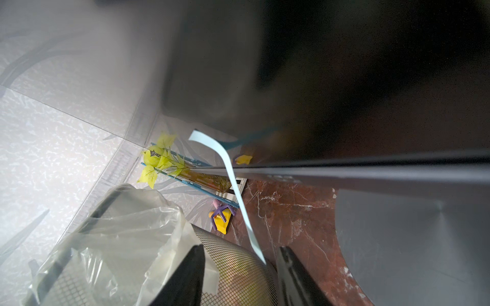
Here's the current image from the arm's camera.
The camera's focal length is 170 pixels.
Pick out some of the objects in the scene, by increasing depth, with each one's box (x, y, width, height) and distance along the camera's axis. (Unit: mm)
clear plastic bag: [24, 184, 195, 122]; 143 mm
mesh trash can: [24, 185, 253, 121]; 222 mm
yellow artificial flower: [137, 165, 20, 24]; 495 mm
yellow artificial flower: [143, 146, 23, 22]; 501 mm
yellow toy: [209, 208, 22, 26]; 515 mm

